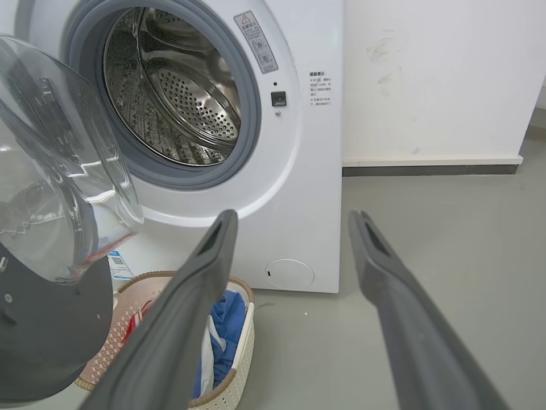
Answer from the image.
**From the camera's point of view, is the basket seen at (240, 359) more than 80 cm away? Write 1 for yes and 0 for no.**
0

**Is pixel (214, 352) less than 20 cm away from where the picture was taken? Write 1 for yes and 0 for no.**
0

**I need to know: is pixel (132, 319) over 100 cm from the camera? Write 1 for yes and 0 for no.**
0

